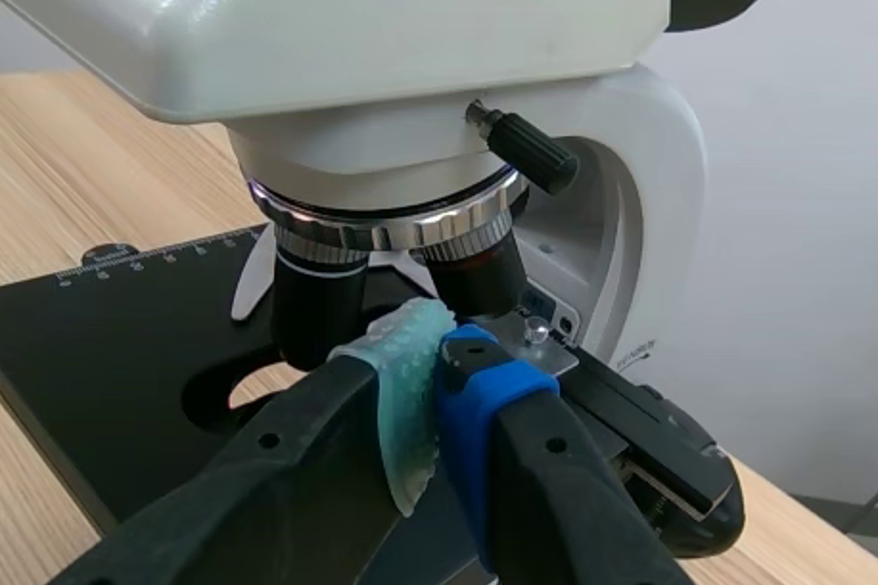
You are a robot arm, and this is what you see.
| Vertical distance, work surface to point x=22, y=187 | 0 inches |
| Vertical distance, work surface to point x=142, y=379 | 7 inches |
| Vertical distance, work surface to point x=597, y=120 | 10 inches |
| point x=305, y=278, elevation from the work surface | 8 inches |
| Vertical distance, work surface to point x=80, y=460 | 7 inches |
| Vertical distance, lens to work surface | 12 inches |
